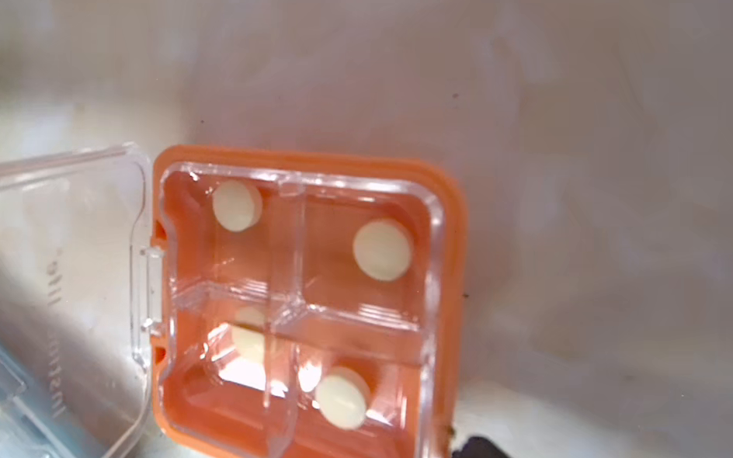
How far does the camera sit from the point at (x=156, y=429), in m? Roughly is fine. 0.15 metres
Need to know if the point at (x=401, y=220) is further from the camera than the point at (x=9, y=107). Reply YES or NO. NO
Distance of the point at (x=669, y=250) from the lens, in m? Roughly is fine. 0.13 metres
How far off is the point at (x=523, y=434) from whoever took this picture, in m? Roughly is fine. 0.13 metres
Work out how far the point at (x=699, y=108) is from the camera's viewpoint. Give it in m. Roughly is fine. 0.12 metres
Checking: how far is the point at (x=603, y=270) from my camera right now, in m? Roughly is fine. 0.13 metres
If I drew a straight line from the point at (x=669, y=250) to the point at (x=603, y=270), how long would it be, in m? Roughly is fine. 0.01 metres
